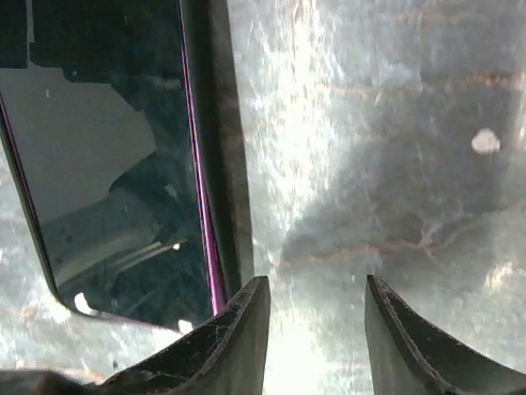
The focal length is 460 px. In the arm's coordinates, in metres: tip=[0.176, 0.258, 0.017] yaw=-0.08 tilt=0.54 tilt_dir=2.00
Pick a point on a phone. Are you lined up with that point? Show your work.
Phone: at (107, 158)
Where the gripper would land: (324, 275)
Offset right in the picture ≈ -0.071 m
Offset up in the picture ≈ 0.038 m
Picture right, in the arm's axes = (cos(yaw), sin(yaw)) = (cos(-0.08), sin(-0.08)) = (0.997, -0.080)
Picture up, in the arm's axes = (-sin(yaw), cos(yaw)) = (0.080, 0.997)
Move = offset right × picture right + offset up × picture up = -0.071 × (0.997, -0.080) + 0.038 × (0.080, 0.997) = (-0.068, 0.044) m
New position = tip + move = (0.176, 0.258) + (-0.068, 0.044) = (0.108, 0.302) m
Length of the move = √((-0.068)² + 0.044²) = 0.081 m
Lined up (within 0.02 m)? 0.081 ≥ 0.02, so no
